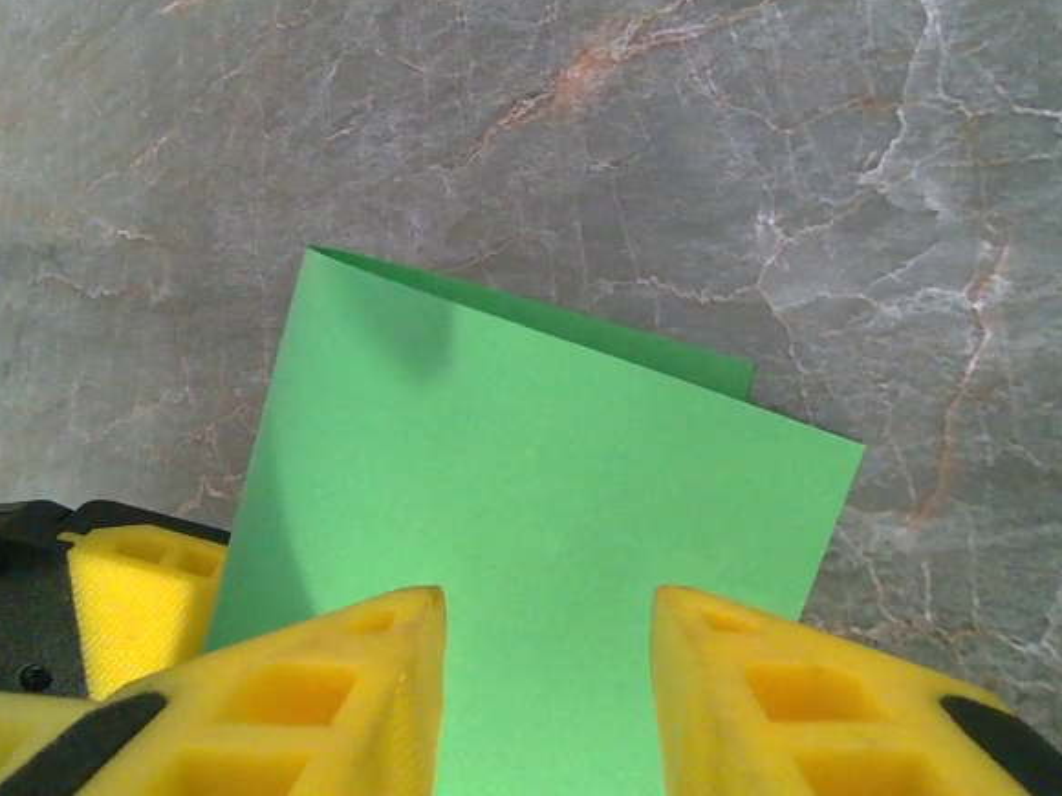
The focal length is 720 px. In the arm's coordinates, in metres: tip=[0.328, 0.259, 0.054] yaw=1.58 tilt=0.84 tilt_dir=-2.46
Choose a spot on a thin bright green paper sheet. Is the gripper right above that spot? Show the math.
Thin bright green paper sheet: pixel (500, 449)
Going straight down, the gripper lands at: (655, 589)
Offset right in the image: about -0.022 m
Offset up in the image: about 0.023 m
Image right, in the arm's axes = (cos(yaw), sin(yaw)) = (cos(1.58), sin(1.58)) = (-0.009, 1.000)
Image up, in the arm's axes = (-sin(yaw), cos(yaw)) = (-1.000, -0.009)
Move = offset right * image right + offset up * image up = -0.022 * (-0.009, 1.000) + 0.023 * (-1.000, -0.009) = (-0.023, -0.022) m
New position = tip + move = (0.328, 0.259) + (-0.023, -0.022) = (0.305, 0.237) m
Distance to move = sqrt((-0.023)^2 + (-0.022)^2) = 0.032 m
Lined up (within 0.02 m)? 0.032 >= 0.02, so no
